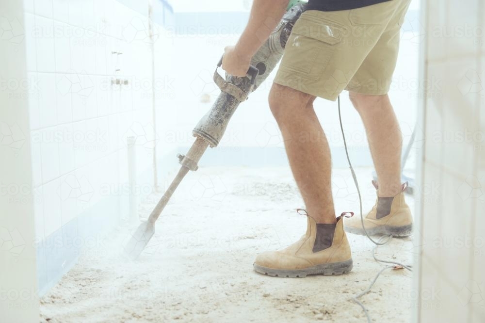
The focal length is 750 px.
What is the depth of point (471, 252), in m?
1.502
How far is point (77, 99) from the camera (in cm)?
246.6
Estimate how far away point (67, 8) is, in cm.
238.3
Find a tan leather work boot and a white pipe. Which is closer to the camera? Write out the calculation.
Tan leather work boot: pixel (311, 253), depth ~ 237.0 cm
White pipe: pixel (132, 181), depth ~ 296.0 cm
Depths: 237.0 < 296.0
Closer: tan leather work boot
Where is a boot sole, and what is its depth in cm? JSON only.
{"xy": [308, 270], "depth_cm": 236.1}
